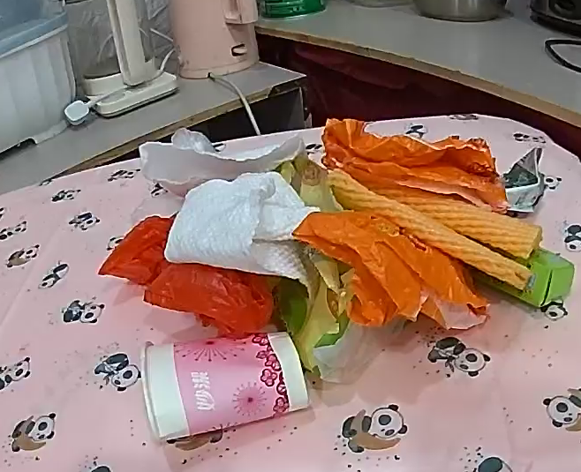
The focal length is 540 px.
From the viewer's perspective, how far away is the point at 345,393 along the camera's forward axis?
12.02 inches

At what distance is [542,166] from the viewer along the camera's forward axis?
47.6cm

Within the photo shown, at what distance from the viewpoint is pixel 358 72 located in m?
0.852

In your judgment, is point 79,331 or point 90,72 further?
point 90,72

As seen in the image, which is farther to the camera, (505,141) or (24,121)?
(24,121)

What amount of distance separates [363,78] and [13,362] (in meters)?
0.675

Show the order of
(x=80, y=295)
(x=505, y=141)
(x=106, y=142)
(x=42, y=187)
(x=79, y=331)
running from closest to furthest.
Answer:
(x=79, y=331), (x=80, y=295), (x=505, y=141), (x=42, y=187), (x=106, y=142)

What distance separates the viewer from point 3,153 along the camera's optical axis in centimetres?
79.9

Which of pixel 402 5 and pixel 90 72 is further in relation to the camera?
pixel 402 5

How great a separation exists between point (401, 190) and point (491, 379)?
0.129m

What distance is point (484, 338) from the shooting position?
0.323 m

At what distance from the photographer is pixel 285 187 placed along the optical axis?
36.1 centimetres

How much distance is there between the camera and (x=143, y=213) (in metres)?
0.515

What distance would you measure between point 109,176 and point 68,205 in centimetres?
6.3

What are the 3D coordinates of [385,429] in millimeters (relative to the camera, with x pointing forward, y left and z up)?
(280, -52, -105)

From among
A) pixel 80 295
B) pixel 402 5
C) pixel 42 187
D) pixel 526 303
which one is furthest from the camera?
pixel 402 5

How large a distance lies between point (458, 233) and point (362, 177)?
7.0 cm

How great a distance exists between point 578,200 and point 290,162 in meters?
0.253

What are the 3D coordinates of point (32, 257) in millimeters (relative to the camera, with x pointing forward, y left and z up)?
(489, 252, -12)

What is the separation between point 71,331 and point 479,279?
0.301m

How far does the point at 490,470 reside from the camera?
0.247 meters

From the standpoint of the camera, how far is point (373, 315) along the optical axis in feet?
0.845

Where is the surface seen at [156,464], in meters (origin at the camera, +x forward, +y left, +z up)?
(0.280, 0.078, -0.126)
